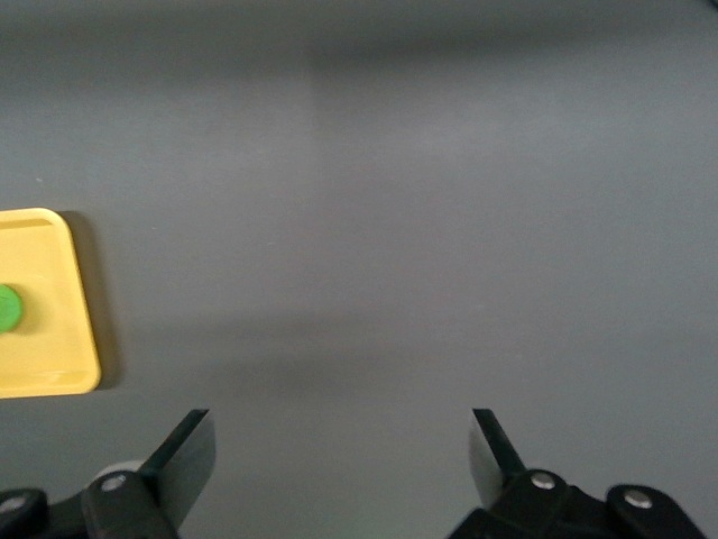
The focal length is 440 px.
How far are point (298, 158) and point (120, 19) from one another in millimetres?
283

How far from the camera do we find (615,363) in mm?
573

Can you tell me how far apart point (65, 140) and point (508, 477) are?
0.674m

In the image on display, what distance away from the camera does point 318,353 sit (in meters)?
0.602

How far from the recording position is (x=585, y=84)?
1.689ft

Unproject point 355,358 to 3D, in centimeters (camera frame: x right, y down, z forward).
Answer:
(-0.9, 12.1, 60.0)

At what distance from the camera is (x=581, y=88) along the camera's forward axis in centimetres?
51.6

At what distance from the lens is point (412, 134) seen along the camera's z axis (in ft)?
1.772

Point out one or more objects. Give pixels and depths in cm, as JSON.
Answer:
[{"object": "apple", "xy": [8, 307], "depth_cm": 60.4}]

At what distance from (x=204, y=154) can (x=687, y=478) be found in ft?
2.587

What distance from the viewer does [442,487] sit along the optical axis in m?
0.626

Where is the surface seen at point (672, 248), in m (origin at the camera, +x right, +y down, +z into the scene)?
(0.391, -0.028, 0.541)

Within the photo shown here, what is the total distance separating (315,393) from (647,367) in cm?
44.9

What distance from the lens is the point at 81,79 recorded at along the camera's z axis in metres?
0.558

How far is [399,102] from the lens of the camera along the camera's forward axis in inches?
21.04

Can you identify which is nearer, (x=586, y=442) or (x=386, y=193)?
(x=386, y=193)

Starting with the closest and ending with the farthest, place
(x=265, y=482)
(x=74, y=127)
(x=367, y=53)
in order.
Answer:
(x=367, y=53)
(x=74, y=127)
(x=265, y=482)

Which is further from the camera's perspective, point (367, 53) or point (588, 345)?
point (588, 345)
